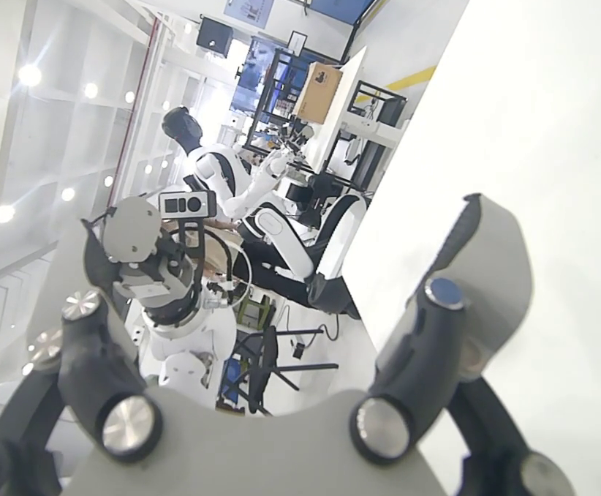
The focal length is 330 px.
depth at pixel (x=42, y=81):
302.5 centimeters
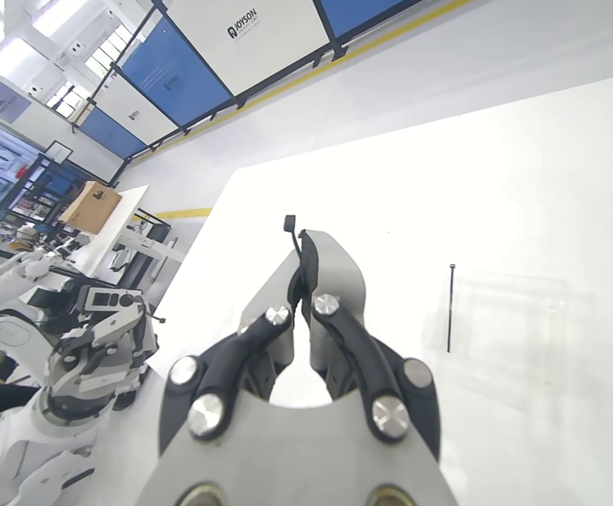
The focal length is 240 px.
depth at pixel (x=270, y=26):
203.8 centimeters
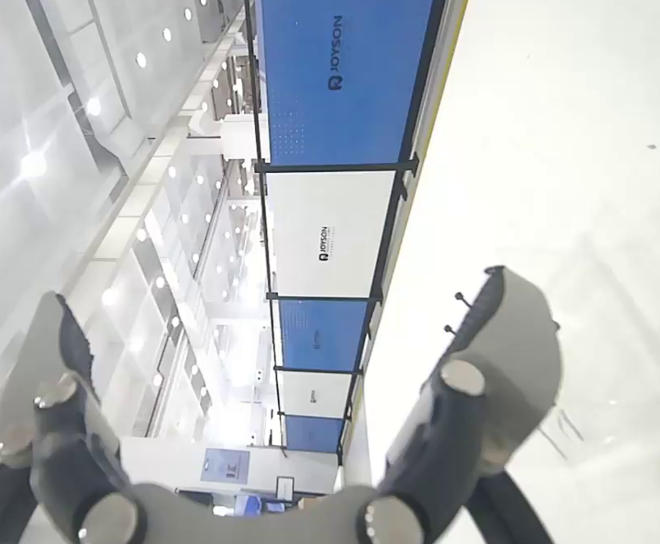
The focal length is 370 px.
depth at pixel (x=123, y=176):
403.7 centimeters
